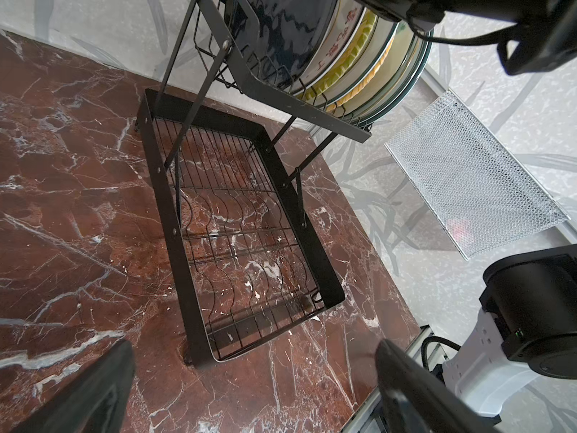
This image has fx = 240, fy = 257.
In the left-right direction, the plate near (x=293, y=21) is displaced from the claw by 4 cm right.
According to the wrist camera, the plate near (x=293, y=21) sits relative to the claw's center line at 15 cm up.
The fingertips would draw level with the plate near (x=293, y=21) after a forward move of 28 cm.
